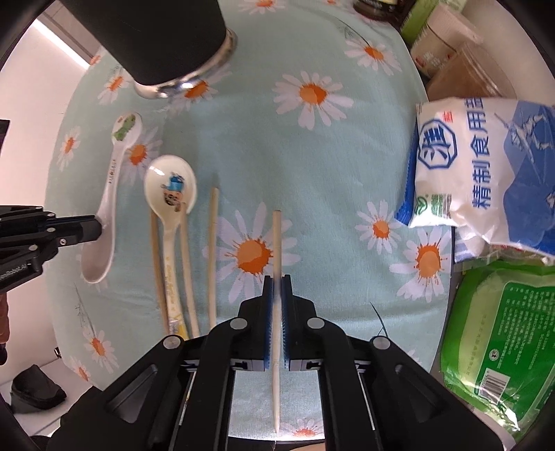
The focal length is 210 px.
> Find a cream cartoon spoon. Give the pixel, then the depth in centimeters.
<170, 191>, 14.2 centimetres
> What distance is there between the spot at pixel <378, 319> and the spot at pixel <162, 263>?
The distance of the spot at pixel <378, 319> from the spot at pixel <162, 263> is about 16.7 centimetres.
